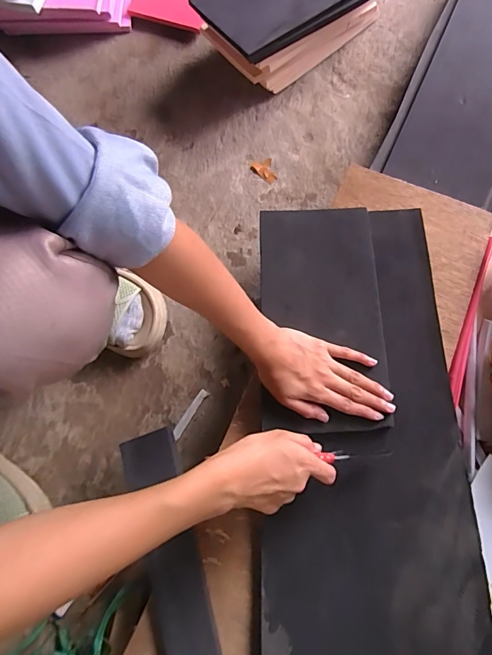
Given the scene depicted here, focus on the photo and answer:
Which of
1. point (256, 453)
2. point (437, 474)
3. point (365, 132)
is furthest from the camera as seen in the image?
point (365, 132)

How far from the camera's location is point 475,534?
448mm

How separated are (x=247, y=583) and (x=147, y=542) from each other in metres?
0.194

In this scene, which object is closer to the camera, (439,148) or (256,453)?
(256,453)

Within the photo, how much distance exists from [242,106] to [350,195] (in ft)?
0.911

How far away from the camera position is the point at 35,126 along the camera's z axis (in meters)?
0.226

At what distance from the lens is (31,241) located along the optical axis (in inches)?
10.14

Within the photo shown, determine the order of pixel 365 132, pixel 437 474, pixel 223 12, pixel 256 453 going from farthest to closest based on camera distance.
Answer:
pixel 365 132
pixel 223 12
pixel 437 474
pixel 256 453

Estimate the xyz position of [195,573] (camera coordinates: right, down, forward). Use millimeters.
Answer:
(-47, 253, 500)

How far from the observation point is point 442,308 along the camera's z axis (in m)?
0.506

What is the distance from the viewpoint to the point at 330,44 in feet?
2.027

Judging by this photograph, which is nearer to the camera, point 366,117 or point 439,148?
point 439,148

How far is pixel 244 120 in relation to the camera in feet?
2.112

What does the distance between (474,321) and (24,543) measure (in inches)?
19.83

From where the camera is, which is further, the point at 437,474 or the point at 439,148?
the point at 439,148

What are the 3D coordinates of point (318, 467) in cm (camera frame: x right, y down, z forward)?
(7.8, 13.5, 43.2)

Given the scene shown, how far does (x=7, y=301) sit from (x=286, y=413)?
34.2 centimetres

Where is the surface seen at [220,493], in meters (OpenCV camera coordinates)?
(-0.017, 0.137, 0.387)

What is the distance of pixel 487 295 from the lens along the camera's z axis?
0.509 m

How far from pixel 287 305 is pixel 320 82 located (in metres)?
0.446

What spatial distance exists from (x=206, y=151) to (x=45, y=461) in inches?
20.13

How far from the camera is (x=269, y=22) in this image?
511mm

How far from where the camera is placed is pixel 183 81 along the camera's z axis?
0.676m
